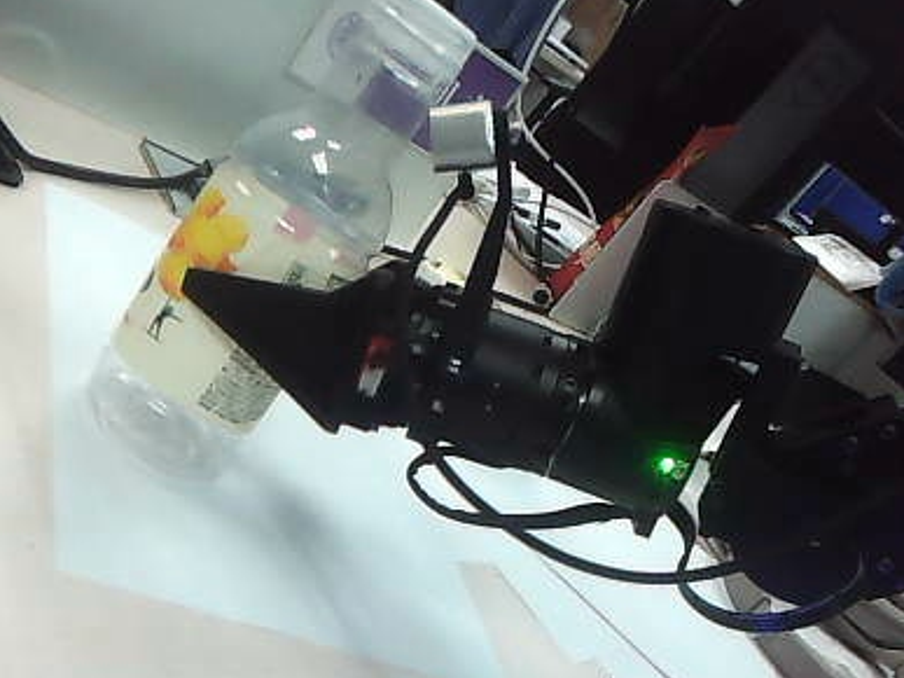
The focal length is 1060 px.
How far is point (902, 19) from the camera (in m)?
1.10
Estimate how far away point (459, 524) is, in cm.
55.4
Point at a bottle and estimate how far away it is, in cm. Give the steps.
Pixel: (295, 211)
Edges: (213, 178), (354, 277)
Size in pixels = √((354 - 213)² + (277 - 178)²) = 172 px
True size ≈ 6.3 cm
Distance from the camera = focal length × true size / size in pixels = 1060 × 6.3 / 172 = 38.8 cm
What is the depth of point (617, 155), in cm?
115.7
